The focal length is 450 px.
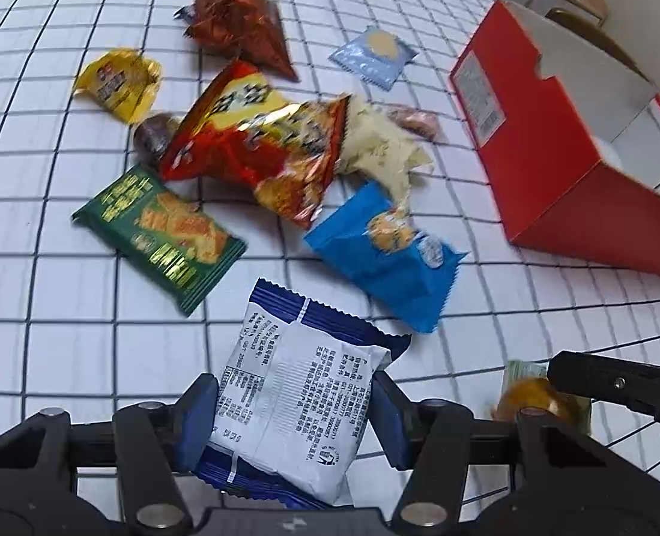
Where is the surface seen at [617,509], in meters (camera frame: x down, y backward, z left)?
(0.038, -0.053, -0.047)

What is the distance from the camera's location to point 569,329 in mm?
322

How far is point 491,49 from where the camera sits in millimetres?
362

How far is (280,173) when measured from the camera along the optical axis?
9.75 inches

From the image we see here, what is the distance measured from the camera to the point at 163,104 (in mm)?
290

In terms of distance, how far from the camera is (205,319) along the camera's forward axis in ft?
0.752

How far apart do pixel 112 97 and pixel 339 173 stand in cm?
16.5

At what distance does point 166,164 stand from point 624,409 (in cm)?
38.7

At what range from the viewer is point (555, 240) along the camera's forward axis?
0.335m

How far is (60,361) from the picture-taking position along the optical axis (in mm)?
190

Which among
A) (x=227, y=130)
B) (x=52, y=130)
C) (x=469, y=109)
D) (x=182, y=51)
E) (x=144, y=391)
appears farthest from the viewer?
(x=469, y=109)

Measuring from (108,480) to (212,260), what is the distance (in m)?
0.128

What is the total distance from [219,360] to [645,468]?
0.360m

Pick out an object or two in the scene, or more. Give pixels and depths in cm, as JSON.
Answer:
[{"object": "red-and-yellow chip bag", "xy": [256, 140], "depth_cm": 23.1}]

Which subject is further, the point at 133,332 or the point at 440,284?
the point at 440,284

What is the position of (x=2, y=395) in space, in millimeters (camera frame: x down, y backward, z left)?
(63, -170, 158)

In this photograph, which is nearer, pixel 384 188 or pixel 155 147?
pixel 155 147

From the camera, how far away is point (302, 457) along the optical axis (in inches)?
5.20
